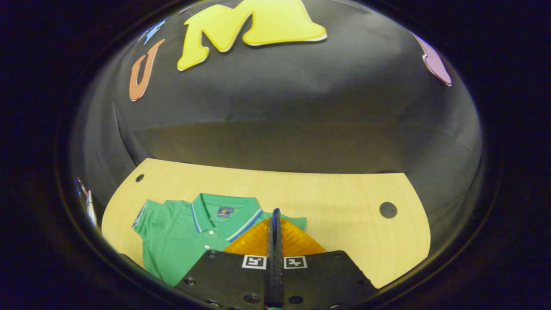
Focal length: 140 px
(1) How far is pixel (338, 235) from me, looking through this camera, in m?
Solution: 0.21 m
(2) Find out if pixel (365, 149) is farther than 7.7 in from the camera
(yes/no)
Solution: Yes
